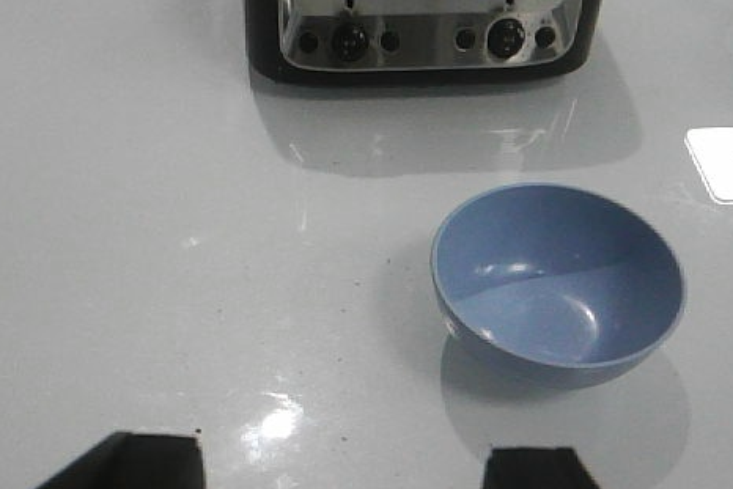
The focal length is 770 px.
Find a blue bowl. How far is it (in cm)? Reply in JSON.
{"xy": [560, 288], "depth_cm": 47.2}
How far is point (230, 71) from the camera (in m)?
0.62
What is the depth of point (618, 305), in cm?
44.8
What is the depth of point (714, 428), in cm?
41.8
